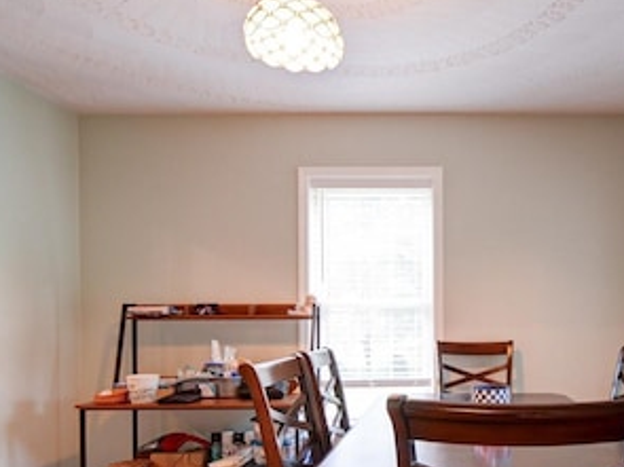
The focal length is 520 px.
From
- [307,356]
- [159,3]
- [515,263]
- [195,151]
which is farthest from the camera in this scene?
[195,151]

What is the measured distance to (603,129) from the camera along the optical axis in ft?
10.4

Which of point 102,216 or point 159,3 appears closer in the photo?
point 159,3

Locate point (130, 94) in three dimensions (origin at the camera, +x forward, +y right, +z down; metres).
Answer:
(3.60, -0.96, -0.75)

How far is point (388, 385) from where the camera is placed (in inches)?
131

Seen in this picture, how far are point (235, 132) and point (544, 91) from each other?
1.95 metres

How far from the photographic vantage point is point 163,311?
339cm

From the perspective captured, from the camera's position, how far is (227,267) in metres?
3.65

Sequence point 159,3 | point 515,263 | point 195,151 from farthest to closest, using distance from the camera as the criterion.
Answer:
1. point 195,151
2. point 515,263
3. point 159,3

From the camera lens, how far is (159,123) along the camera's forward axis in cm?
389

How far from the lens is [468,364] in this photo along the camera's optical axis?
10.1 ft

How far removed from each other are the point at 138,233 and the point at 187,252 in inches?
13.1

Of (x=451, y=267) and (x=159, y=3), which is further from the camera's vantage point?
(x=451, y=267)

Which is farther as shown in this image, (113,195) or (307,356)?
(113,195)

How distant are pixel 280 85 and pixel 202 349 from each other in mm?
1706

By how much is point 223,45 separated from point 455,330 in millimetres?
1995

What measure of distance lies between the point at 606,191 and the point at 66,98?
11.0 feet

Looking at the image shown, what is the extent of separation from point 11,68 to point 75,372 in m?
1.77

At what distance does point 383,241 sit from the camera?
347cm

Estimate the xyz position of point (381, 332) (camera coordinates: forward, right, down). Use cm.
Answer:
(341, 48, 67)

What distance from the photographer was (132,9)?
8.84ft

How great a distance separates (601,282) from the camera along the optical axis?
3036 mm

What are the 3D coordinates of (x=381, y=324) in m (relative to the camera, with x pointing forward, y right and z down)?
(3.41, 0.48, 0.61)
